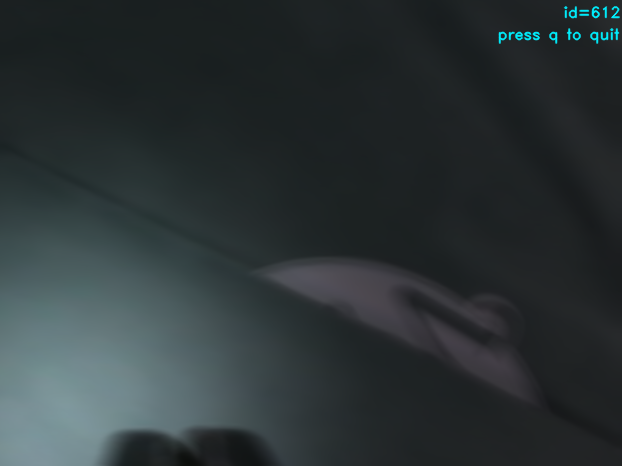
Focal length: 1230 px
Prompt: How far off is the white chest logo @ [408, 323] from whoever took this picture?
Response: The depth is 0.276m.

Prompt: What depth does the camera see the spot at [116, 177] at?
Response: I'd estimate 0.274m.

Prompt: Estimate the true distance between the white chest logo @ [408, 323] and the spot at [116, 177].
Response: The distance is about 0.072m.

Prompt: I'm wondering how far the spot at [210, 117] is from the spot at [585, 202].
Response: About 0.087m.

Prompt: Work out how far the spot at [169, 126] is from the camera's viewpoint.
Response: Roughly 0.280m.

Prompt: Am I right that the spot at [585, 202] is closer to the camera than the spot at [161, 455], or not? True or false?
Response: false

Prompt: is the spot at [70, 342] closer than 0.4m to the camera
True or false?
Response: true

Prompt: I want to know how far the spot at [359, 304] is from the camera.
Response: The depth is 0.276m.

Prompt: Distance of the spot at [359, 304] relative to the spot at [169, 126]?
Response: I get 0.058m.

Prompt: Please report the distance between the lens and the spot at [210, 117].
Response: Somewhere near 0.282m.

